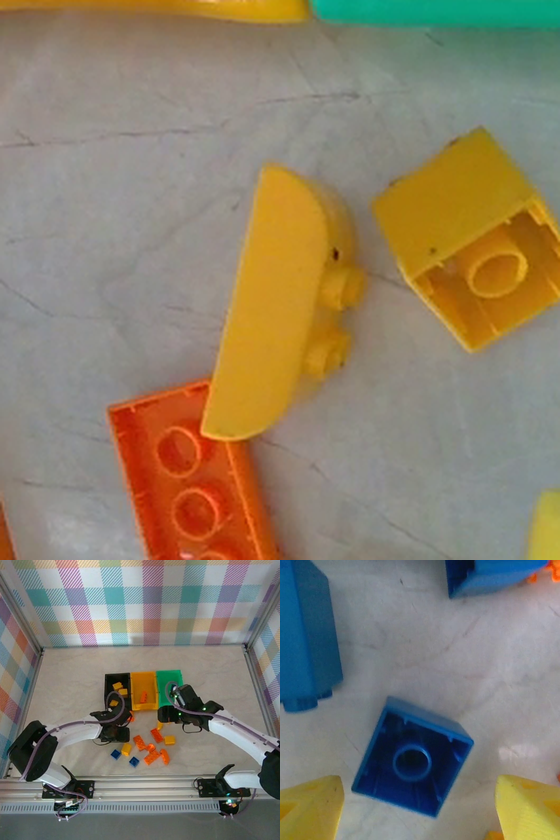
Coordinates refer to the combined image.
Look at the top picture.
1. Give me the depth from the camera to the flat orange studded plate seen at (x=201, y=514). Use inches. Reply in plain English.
From where the picture was taken, the flat orange studded plate seen at (x=201, y=514) is about 8.3 inches away.
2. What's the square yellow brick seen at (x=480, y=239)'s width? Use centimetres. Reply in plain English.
In reality, the square yellow brick seen at (x=480, y=239) is 3.2 centimetres wide.
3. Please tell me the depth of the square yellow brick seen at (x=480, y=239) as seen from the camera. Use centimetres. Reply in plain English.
The square yellow brick seen at (x=480, y=239) sits 17.7 centimetres from the camera.
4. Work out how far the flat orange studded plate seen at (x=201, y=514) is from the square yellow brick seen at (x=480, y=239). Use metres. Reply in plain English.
In the real scene, the flat orange studded plate seen at (x=201, y=514) and the square yellow brick seen at (x=480, y=239) are separated by 0.099 metres, point to point.
